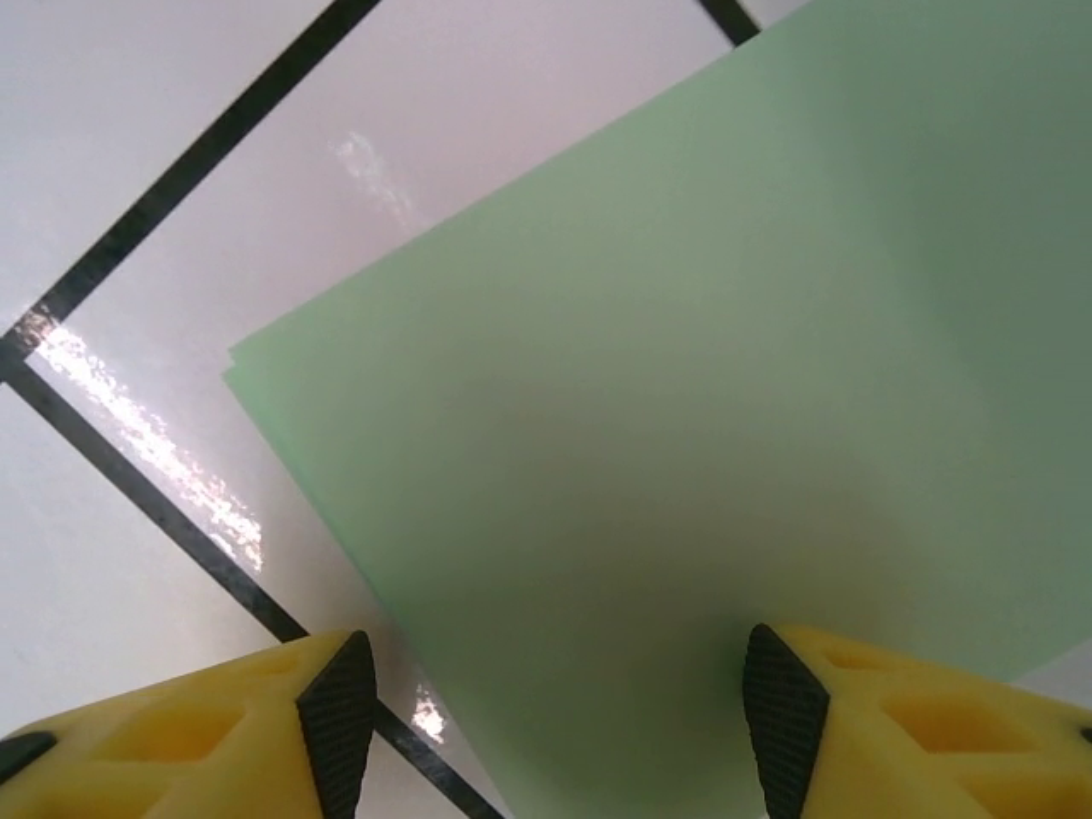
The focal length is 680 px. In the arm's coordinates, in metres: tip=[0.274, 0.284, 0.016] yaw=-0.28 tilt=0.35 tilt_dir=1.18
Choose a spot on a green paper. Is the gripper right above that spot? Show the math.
Green paper: pixel (744, 367)
Where the gripper would land: (558, 649)
Error right in the picture ≈ 0.026 m
Error up in the picture ≈ 0.040 m
Picture right, in the arm's axes = (cos(yaw), sin(yaw)) = (cos(-0.28), sin(-0.28)) = (0.961, -0.276)
Picture up, in the arm's axes = (-sin(yaw), cos(yaw)) = (0.276, 0.961)
Move = error right · picture right + error up · picture up = 0.026 · (0.961, -0.276) + 0.040 · (0.276, 0.961) = (0.036, 0.031) m
Target = tip + move = (0.274, 0.284) + (0.036, 0.031) = (0.310, 0.315) m
Length of the move = √(0.036² + 0.031²) = 0.048 m
Lined up (within 0.02 m)? 0.048 ≥ 0.02, so no
